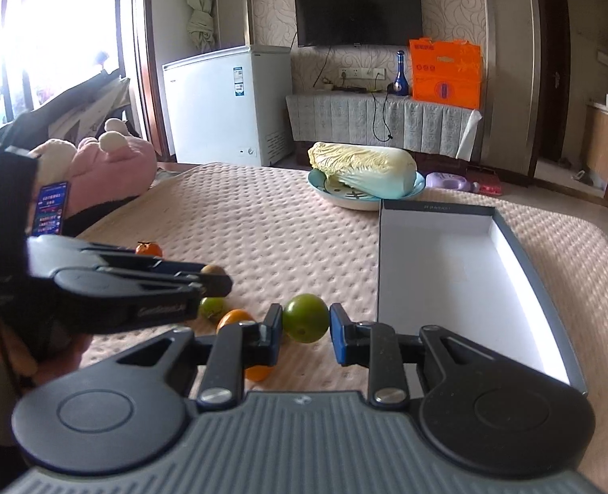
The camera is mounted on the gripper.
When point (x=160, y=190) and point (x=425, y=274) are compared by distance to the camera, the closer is point (x=425, y=274).
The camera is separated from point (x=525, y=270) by 26.4 cm.
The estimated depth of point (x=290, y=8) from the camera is 176.8 cm.
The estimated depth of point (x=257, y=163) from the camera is 193.6 cm.
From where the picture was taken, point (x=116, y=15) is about 141.6 cm away.
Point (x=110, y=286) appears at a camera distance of 12.4 cm.
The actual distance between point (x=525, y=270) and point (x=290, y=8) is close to 243.9 cm.
